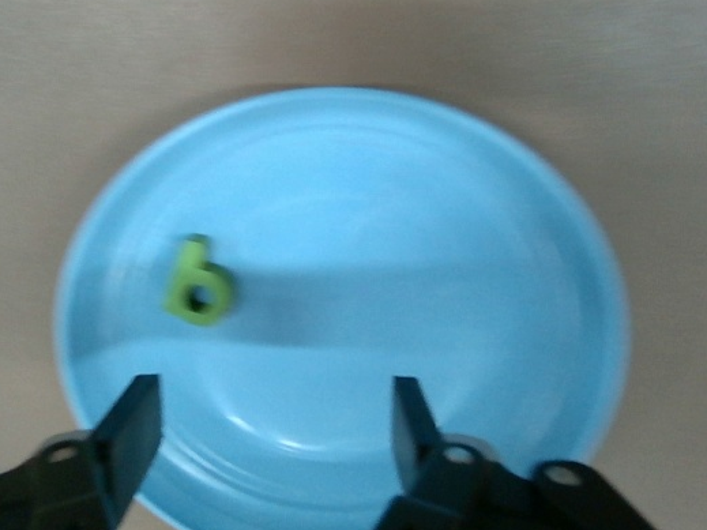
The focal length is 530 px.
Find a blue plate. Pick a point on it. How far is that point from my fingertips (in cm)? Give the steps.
Where the fingertips would meet: at (274, 416), depth ≈ 16.4 cm
Blue plate: at (393, 239), depth ≈ 19.4 cm
Forward = object depth − fingertip depth = 19.4 − 16.4 = 3.0 cm
Right of the fingertips ≈ 4.1 cm
Down from the fingertips ≈ -5.4 cm
Distance = √(forward² + right² + down²) = √(3.0² + 4.1² + (-5.4)²) = 7.4 cm
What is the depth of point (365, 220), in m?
0.193
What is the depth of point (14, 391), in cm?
23.1
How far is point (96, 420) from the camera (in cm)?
20.1
